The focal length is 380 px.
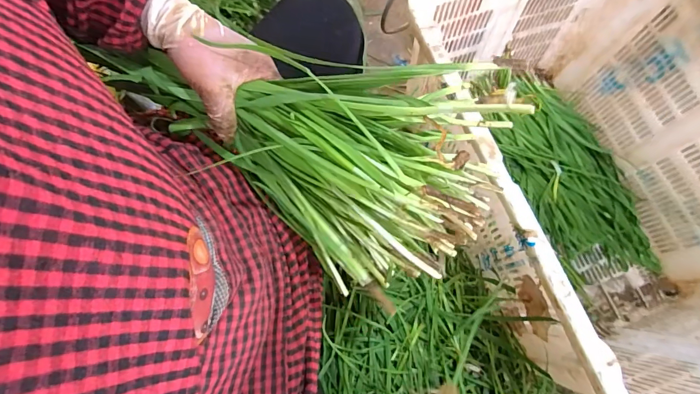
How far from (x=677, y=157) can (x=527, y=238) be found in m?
0.478

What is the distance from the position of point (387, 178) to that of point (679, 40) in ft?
2.220

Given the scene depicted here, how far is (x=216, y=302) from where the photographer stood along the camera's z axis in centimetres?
27.8

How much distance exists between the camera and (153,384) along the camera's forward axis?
190 mm

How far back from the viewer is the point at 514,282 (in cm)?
56.2

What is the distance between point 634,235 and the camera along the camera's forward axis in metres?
0.783

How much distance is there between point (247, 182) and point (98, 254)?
9.24 inches

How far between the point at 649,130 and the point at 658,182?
0.105 m

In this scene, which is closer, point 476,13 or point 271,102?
point 271,102

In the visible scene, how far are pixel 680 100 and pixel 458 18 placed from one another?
0.419m

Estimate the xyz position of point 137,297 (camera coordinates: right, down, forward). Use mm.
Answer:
(-106, 50, 189)

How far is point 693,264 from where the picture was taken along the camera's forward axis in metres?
0.721

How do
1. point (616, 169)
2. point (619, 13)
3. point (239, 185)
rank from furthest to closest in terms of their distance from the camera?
1. point (616, 169)
2. point (619, 13)
3. point (239, 185)

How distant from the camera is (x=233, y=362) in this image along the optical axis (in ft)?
1.011

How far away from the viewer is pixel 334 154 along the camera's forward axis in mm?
306

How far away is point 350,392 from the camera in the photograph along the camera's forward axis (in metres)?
0.611

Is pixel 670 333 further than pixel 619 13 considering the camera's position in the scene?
No

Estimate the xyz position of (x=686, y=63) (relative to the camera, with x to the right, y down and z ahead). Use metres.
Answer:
(0.574, -0.228, 0.642)

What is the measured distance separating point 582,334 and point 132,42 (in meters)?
0.530

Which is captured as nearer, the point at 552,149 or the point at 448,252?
the point at 448,252

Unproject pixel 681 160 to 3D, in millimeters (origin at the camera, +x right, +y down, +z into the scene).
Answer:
(608, -67, 689)

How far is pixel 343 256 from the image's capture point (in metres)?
0.429

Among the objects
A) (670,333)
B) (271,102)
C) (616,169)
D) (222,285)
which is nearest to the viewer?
(222,285)
